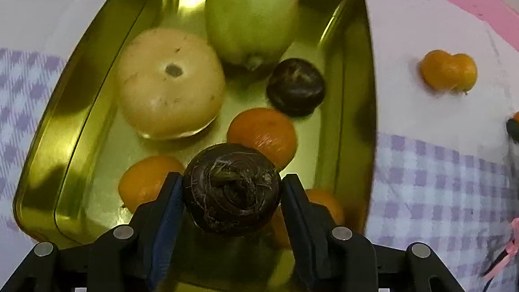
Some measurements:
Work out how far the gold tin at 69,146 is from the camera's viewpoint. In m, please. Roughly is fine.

0.15

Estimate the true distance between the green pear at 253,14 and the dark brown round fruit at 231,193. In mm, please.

104

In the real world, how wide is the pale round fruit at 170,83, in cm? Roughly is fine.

6

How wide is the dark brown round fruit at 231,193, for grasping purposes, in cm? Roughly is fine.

4

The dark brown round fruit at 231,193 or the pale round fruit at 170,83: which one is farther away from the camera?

pale round fruit

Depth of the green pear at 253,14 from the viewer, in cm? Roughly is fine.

16

